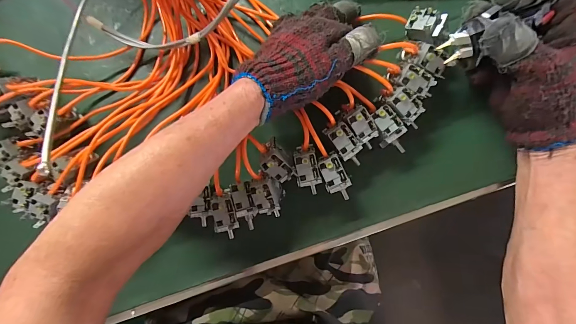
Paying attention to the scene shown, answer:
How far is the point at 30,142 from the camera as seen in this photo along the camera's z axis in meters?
0.374

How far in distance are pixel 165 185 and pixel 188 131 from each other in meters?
0.049

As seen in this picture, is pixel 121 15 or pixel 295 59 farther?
pixel 121 15

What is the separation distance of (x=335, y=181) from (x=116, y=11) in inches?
15.47

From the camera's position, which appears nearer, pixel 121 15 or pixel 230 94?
pixel 230 94

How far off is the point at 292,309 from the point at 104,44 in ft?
1.479

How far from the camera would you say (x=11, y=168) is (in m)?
0.343

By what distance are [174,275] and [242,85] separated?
0.258 metres

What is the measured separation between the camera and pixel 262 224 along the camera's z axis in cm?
38.5

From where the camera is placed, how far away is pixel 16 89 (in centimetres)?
37.1

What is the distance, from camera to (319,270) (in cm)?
42.3

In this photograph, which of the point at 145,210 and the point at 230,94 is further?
the point at 230,94

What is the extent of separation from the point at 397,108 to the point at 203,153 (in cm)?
20.5

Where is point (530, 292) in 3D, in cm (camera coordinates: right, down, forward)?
(23.1, 12.4, 28.1)

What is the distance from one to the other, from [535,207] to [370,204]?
158mm

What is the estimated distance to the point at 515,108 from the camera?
0.934ft

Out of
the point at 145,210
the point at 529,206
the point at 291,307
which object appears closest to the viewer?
the point at 145,210

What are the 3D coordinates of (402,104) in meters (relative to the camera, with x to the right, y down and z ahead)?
(0.121, -0.061, 0.312)

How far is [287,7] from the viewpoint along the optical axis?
0.394 m

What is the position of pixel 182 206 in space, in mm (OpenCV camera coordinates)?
(-89, 38, 248)

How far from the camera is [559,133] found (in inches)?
10.49

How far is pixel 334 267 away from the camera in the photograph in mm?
424

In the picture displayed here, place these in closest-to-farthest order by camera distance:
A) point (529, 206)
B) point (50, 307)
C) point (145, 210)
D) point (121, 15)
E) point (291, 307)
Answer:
point (50, 307), point (145, 210), point (529, 206), point (291, 307), point (121, 15)
